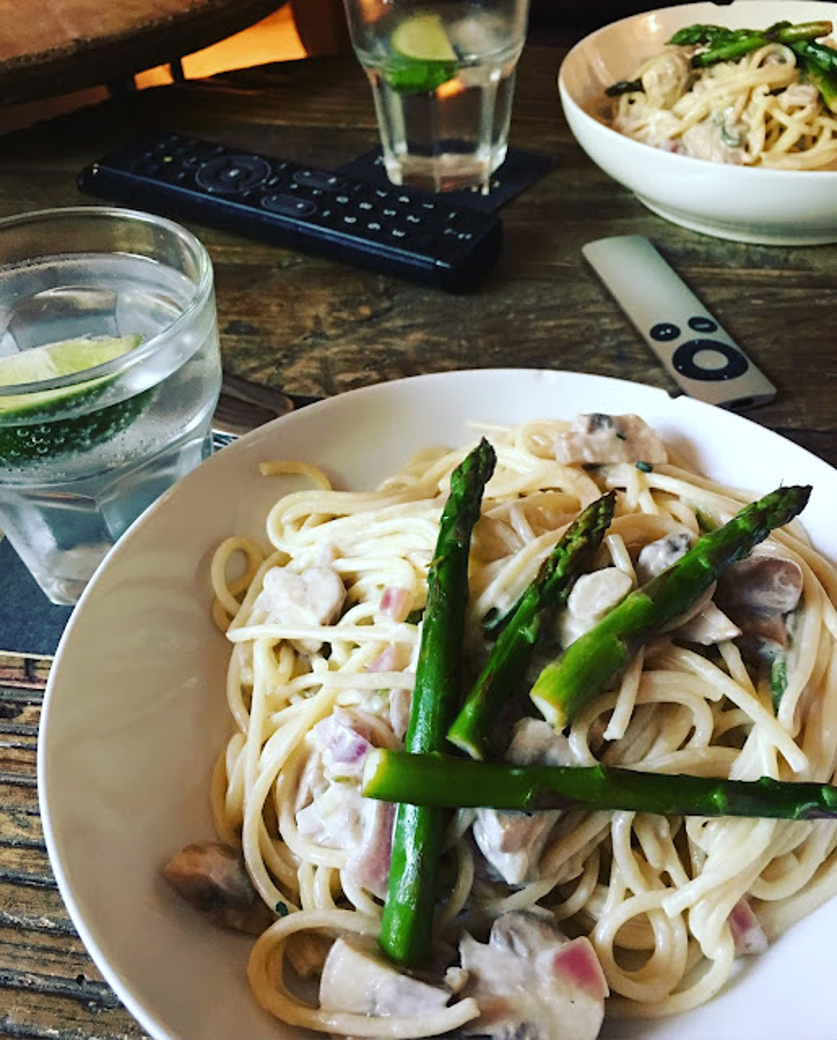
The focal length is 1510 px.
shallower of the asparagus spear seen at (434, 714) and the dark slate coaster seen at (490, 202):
asparagus spear
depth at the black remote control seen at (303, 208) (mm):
636
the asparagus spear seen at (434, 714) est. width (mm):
12
